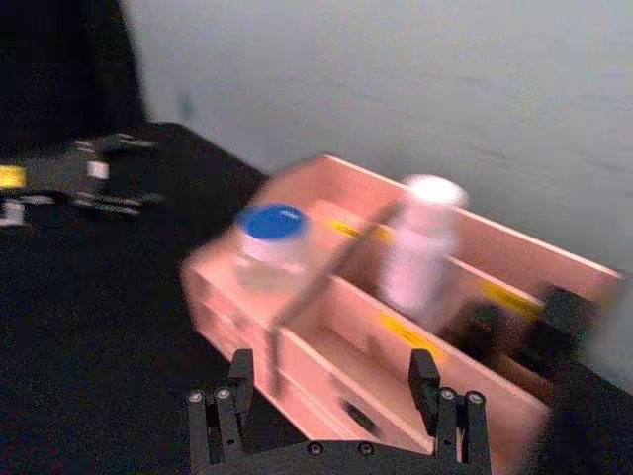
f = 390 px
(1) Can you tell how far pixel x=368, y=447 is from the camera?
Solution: Pixel x=368, y=447 is at a depth of 10.3 centimetres.
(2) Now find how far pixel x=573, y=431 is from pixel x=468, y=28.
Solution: The real-world distance between pixel x=468, y=28 and pixel x=573, y=431 is approximately 34.8 centimetres.
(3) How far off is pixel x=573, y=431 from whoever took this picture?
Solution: The distance between the lens and pixel x=573, y=431 is 30.9 centimetres.
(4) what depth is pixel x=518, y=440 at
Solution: Along the camera's viewing axis, pixel x=518, y=440 is 23.9 centimetres out.
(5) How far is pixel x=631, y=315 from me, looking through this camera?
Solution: Relative to the camera, pixel x=631, y=315 sits at a depth of 32.9 centimetres.
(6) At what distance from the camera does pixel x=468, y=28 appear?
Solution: Pixel x=468, y=28 is at a depth of 33.8 centimetres.
